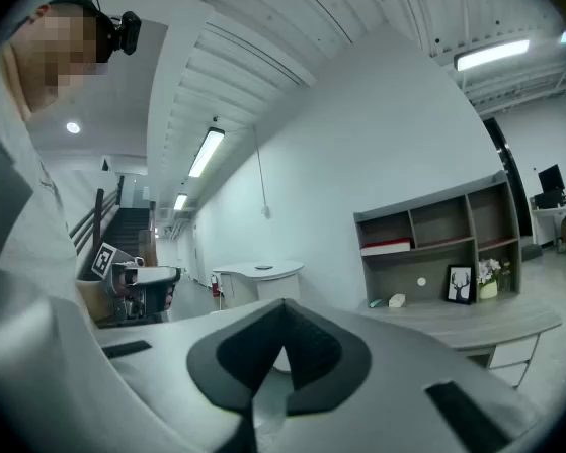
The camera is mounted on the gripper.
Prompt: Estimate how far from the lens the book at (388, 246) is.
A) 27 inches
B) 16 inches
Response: A

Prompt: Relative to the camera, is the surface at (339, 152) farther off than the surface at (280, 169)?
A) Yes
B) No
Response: B

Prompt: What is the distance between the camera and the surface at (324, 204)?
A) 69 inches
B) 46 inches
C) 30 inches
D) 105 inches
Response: B

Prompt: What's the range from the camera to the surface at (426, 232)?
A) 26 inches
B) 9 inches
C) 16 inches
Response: A

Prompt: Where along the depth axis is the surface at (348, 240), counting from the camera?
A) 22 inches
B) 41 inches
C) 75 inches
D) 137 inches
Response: B

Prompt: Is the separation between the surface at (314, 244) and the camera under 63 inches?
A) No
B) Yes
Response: B

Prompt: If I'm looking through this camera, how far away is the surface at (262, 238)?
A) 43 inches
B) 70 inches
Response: B

